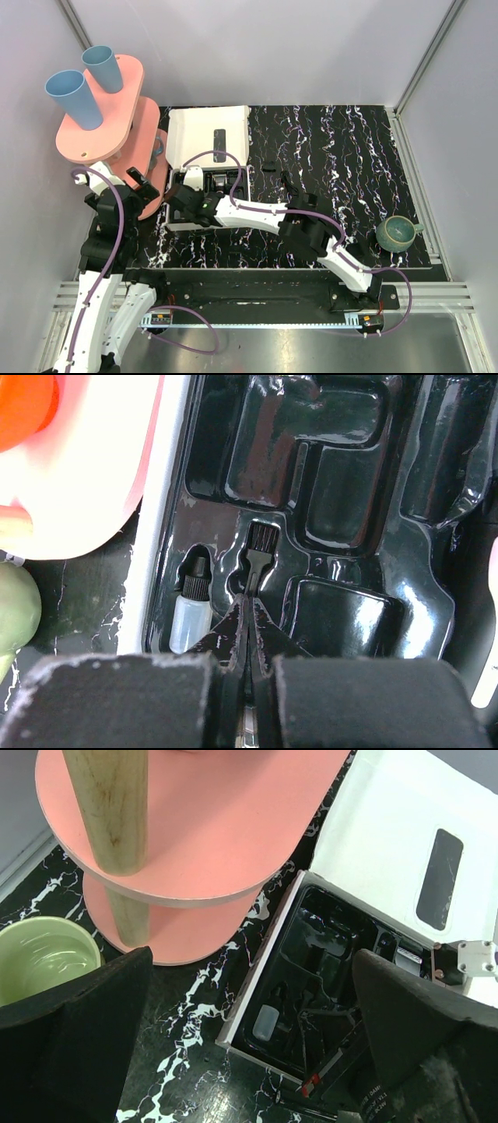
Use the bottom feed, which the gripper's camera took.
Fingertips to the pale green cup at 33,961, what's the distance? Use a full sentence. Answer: The Euclidean distance from the gripper fingertips to the pale green cup at 33,961 is 27.5 cm.
